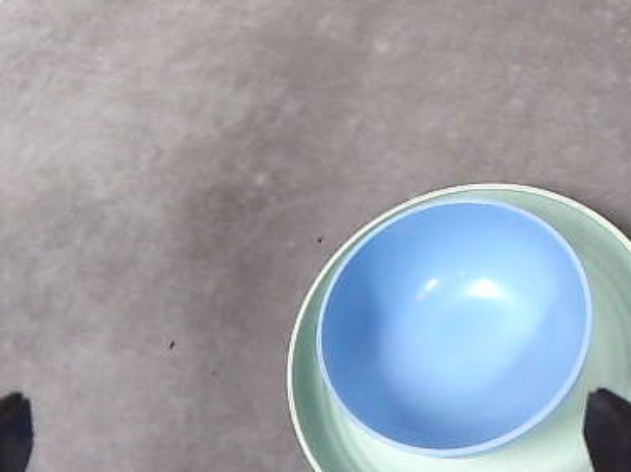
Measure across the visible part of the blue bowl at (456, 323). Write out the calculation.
Actual size: about 13.7 cm
Opposite edges: (359, 422), (551, 229)
Size in the image = sqrt((551 - 359)^2 + (422 - 229)^2) = 272 px
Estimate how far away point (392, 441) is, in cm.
36.4
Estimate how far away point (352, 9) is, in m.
0.611
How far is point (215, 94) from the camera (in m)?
0.629
